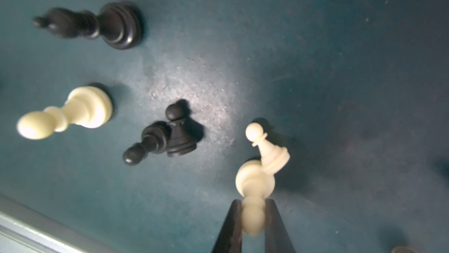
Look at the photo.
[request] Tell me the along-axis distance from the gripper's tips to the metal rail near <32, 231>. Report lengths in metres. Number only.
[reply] 0.023
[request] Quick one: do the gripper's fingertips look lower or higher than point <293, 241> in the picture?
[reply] higher
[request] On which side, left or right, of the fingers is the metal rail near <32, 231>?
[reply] left
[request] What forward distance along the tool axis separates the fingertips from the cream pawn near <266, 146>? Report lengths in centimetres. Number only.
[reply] 1.5
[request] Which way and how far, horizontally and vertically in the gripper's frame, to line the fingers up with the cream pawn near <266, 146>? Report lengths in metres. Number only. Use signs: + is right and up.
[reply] [0.009, 0.027]
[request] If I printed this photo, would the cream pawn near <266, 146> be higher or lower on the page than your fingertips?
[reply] higher
